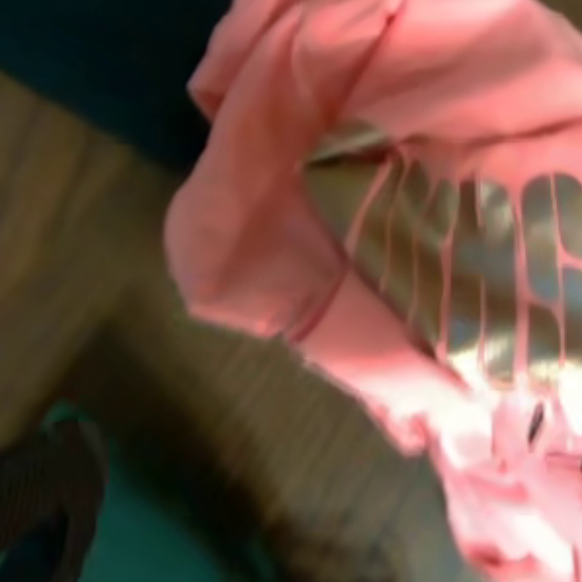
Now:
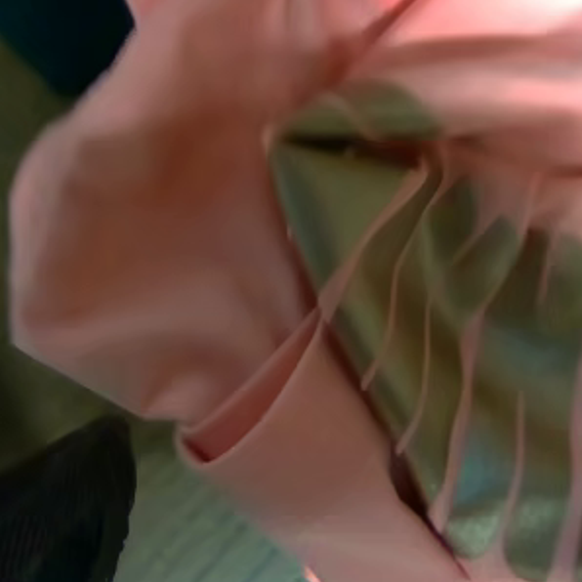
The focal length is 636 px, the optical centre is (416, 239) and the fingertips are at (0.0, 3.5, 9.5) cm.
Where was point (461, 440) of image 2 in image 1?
[447, 311]
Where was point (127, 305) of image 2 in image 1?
[245, 280]
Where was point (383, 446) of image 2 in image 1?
[399, 323]
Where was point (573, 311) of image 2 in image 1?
[501, 223]
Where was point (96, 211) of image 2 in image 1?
[213, 233]
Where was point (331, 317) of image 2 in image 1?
[354, 258]
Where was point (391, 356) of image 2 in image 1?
[391, 272]
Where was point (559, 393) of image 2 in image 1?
[505, 272]
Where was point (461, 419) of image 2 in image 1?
[445, 299]
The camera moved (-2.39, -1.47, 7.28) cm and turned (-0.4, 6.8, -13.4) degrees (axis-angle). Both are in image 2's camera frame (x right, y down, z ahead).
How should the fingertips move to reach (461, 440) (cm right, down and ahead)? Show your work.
Match in image 1: (447, 311)
Lens distortion: small
Corrected for the turn = (447, 311) rotated by (0.4, -6.8, 13.4) degrees = (355, 303)
Disparity in y = 303 − 440 = -137 px
Pixels from centre = 303 − 239 = 64 px
Depth = (focal length × move down − pixels from centre × move ahead) ÷ disparity = (636 × (-1.47) − 64 × 7.28) ÷ (-137) = (-934.92 − 465.92) ÷ (-137) = -1400.84 ÷ (-137) = 10.2 cm
Right of the camera = (x − centre x) × depth ÷ focal length = (461 − 416) × 10.2 ÷ 636 = 0.7 cm
Down from the camera = (y − centre y) × depth ÷ focal length = (440 − 239) × 10.2 ÷ 636 = 3.2 cm
From the fingertips = (right, down, depth) − fingertips = (0.7, 3.2, 10.2) − (0.0, 3.5, 9.5) = (0.7, -0.3, 0.7) cm
Is that point where the fingertips would close? maybe
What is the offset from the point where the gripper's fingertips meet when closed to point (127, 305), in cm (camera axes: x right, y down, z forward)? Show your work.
Match in image 1: (245, 280)
Lens distortion: small
Corrected for the turn = (245, 280) rotated by (0.4, -6.8, 13.4) degrees = (157, 226)
Disparity in y = 226 − 305 = -79 px
Pixels from centre = 226 − 239 = -13 px
Depth = (focal length × move down − pixels from centre × move ahead) ÷ disparity = (636 × (-1.47) − (-13) × 7.28) ÷ (-79) = (-934.92 − (-94.64)) ÷ (-79) = -840.28 ÷ (-79) = 10.6 cm
Right of the camera = (x − centre x) × depth ÷ focal length = (127 − 416) × 10.6 ÷ 636 = -4.8 cm
Down from the camera = (y − centre y) × depth ÷ focal length = (305 − 239) × 10.6 ÷ 636 = 1.1 cm
From the fingertips = (right, down, depth) − fingertips = (-4.8, 1.1, 10.6) − (0.0, 3.5, 9.5) = (-4.8, -2.4, 1.1) cm
Is that point where the fingertips would close? no
